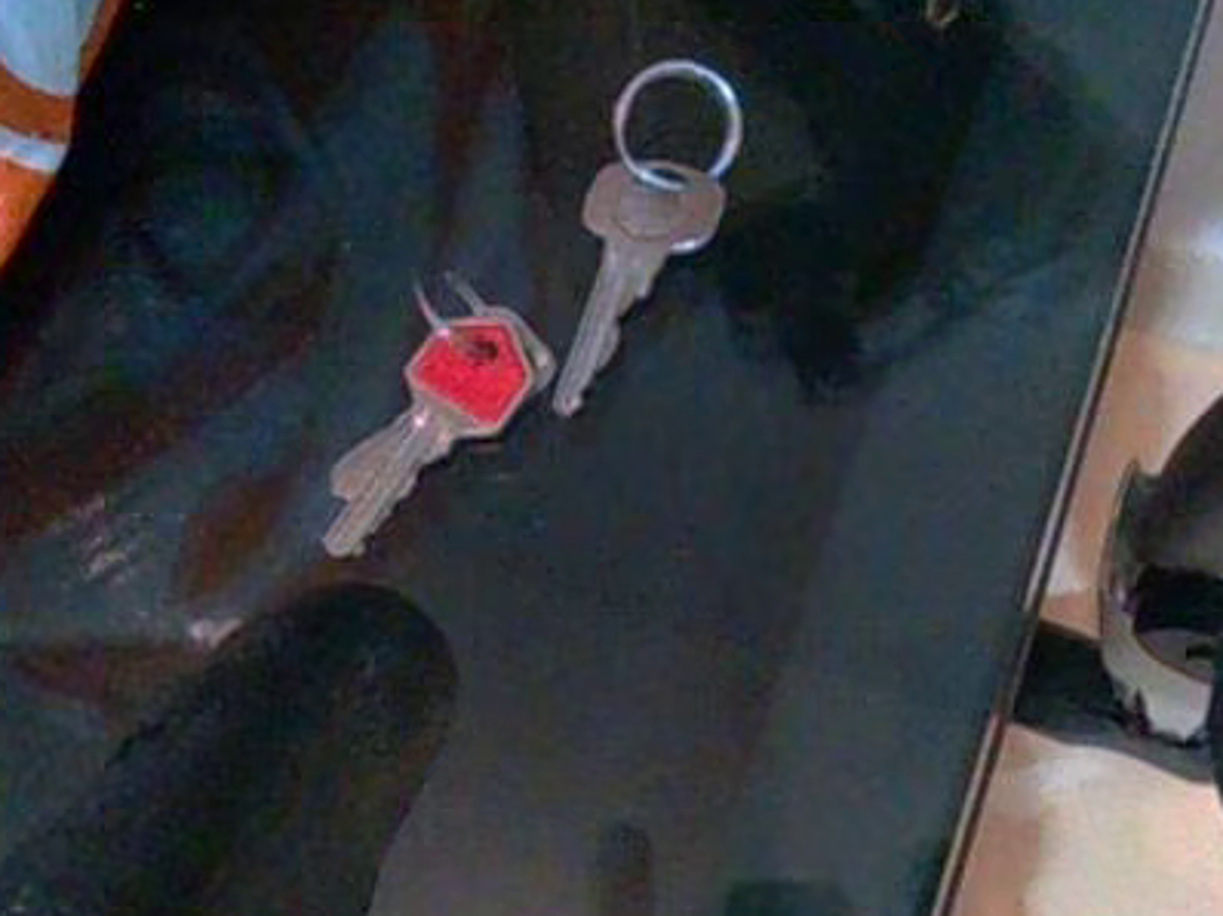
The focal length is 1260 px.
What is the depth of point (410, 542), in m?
0.24
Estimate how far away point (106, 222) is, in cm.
25.8
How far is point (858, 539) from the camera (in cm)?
23.9
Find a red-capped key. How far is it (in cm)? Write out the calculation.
Location: (480, 364)
Edges: (335, 493), (505, 311)
Size in the image = sqrt((505 - 335)^2 + (493 - 311)^2) = 249 px
True size: about 4.7 cm
Distance from the camera = focal length * true size / size in the image = 1260 * 4.7 / 249 = 23.8 cm
